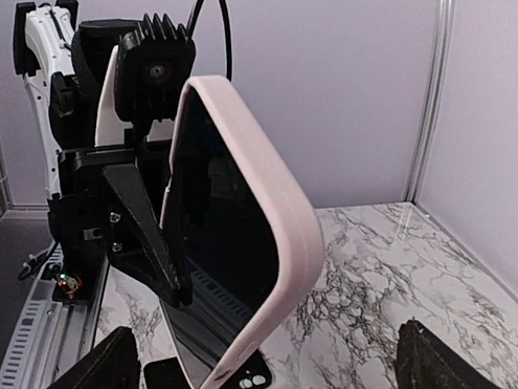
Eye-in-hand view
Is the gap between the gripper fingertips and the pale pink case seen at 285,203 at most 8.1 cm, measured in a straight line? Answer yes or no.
yes
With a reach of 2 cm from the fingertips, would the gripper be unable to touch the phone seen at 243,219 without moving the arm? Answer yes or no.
yes
